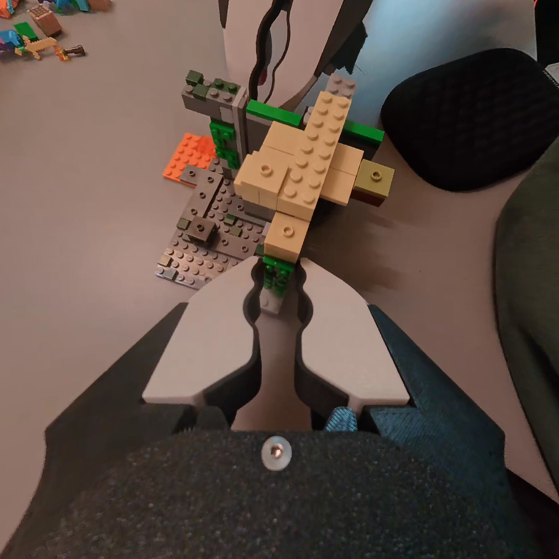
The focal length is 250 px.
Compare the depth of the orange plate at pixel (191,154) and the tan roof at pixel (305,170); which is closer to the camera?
It's the tan roof.
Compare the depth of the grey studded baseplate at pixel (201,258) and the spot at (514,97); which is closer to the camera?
It's the grey studded baseplate at pixel (201,258).
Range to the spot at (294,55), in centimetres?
About 15.8 centimetres from the camera.
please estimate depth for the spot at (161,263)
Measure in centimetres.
Approximately 19.0 centimetres.
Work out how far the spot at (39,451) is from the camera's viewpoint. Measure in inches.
Estimated at 6.1 inches.
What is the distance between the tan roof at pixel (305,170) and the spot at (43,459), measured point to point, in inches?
Just about 8.9 inches.
